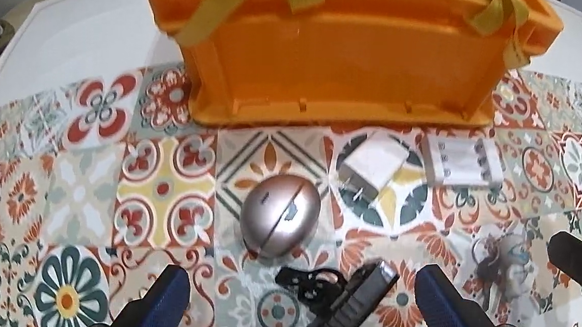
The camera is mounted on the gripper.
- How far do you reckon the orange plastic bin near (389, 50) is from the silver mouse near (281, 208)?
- 13.2 centimeters
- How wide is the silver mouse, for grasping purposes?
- 6.2 centimeters
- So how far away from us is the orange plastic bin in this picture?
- 19.8 centimeters
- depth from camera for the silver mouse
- 20.9 centimeters
